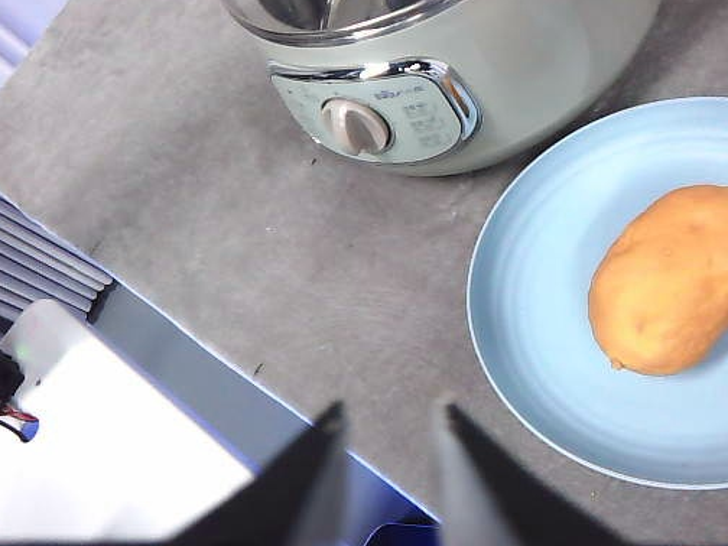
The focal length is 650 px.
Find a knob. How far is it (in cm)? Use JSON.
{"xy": [360, 130], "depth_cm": 34.8}
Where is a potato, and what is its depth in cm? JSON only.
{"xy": [675, 282], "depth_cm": 27.2}
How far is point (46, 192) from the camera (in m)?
0.610
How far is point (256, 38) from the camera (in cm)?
34.3
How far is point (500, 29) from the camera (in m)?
0.306
